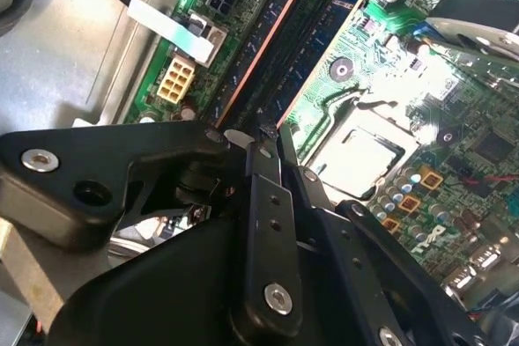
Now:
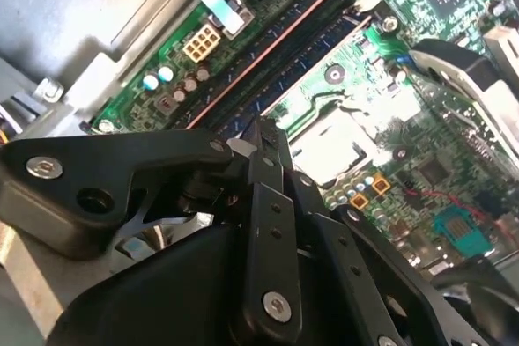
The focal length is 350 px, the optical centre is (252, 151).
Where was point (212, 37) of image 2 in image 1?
[185, 71]
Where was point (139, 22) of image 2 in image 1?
[108, 73]
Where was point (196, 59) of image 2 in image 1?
[174, 100]
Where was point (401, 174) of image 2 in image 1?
[453, 161]
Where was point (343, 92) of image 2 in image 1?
[357, 87]
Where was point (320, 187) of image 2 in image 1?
[358, 197]
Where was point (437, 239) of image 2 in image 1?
[517, 222]
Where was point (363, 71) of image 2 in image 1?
[375, 56]
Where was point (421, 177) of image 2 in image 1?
[479, 158]
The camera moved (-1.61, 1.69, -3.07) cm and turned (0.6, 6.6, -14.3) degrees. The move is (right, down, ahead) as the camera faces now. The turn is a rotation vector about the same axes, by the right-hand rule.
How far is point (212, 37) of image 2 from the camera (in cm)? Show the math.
Match in image 1: (185, 71)
Lens distortion: small
Corrected for the turn = (185, 71) rotated by (-0.6, -6.6, 14.3) degrees = (165, 53)
Shift in x = 165 − 212 = -47 px
Pixels from centre = 165 − 252 = -87 px
Depth = (focal length × move right − pixels from centre × move ahead) / shift = (350 × (-1.61) − (-87) × (-3.07)) / (-47) = (-563.5 − 267.09) / (-47) = -830.59 / (-47) = 17.7 cm
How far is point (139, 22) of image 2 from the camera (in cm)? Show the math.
Match in image 1: (108, 73)
Lens distortion: small
Corrected for the turn = (108, 73) rotated by (-0.6, -6.6, 14.3) degrees = (84, 33)
Shift in x = 84 − 139 = -55 px
Pixels from centre = 84 − 252 = -168 px
Depth = (focal length × move right − pixels from centre × move ahead) / shift = (350 × (-1.61) − (-168) × (-3.07)) / (-55) = (-563.5 − 515.76) / (-55) = -1079.26 / (-55) = 19.6 cm
